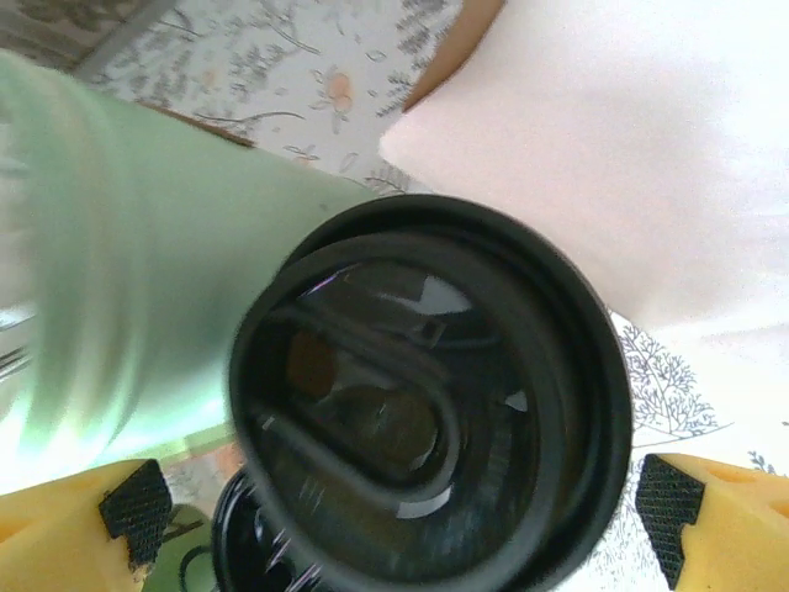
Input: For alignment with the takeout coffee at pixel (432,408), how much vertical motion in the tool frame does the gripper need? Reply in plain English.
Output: I'd say 1.7cm up.
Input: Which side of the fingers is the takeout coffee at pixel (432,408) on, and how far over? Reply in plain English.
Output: 0.5cm to the right to line up with the takeout coffee at pixel (432,408).
